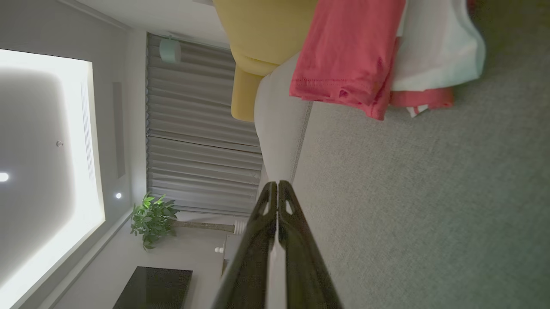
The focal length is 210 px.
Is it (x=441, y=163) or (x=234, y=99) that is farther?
(x=234, y=99)

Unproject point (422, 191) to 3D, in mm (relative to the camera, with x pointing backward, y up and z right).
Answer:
(-135, -13, 95)

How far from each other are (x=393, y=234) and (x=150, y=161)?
4204 millimetres

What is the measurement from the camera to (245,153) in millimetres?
3845

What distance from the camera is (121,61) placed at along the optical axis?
2962 millimetres

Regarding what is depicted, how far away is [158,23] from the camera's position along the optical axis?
230.6 cm

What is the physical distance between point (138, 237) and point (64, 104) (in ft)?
6.579

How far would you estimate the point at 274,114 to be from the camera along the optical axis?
922 millimetres

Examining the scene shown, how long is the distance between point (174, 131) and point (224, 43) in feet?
5.332

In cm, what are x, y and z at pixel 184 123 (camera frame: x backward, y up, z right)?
(-354.3, 80.9, -152.0)

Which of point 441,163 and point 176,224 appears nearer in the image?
point 441,163

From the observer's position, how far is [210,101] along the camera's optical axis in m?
3.480

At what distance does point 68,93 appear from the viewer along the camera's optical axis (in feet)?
7.498

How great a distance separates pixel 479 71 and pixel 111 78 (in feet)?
12.505

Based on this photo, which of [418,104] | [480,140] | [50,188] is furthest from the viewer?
[50,188]

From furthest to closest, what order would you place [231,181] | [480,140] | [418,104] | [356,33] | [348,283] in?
[231,181], [348,283], [356,33], [418,104], [480,140]

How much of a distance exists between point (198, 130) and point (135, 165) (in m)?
1.266

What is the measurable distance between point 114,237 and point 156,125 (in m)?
1.841

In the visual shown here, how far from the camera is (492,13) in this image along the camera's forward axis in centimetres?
10.5

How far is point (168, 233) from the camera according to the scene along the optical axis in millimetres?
3290

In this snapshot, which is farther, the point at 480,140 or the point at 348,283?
the point at 348,283

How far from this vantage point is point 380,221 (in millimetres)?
165

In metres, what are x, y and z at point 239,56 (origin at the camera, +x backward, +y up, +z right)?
(-1.494, 0.821, -0.253)
